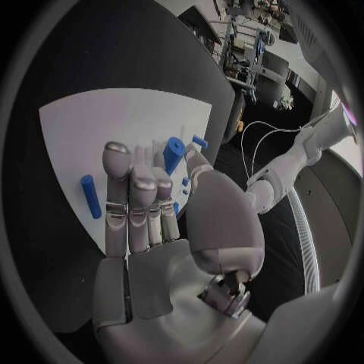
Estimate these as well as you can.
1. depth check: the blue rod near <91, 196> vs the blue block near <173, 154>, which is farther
The farther one is the blue block.
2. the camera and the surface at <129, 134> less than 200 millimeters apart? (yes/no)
Yes
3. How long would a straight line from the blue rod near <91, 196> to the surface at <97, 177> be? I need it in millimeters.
Close to 22 millimeters.
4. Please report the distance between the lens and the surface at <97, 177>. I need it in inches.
It's 4.0 inches away.
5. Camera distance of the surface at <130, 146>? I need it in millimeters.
127 millimeters.
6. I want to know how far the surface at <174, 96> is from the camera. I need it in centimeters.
The camera is 14.8 centimeters from the surface at <174, 96>.
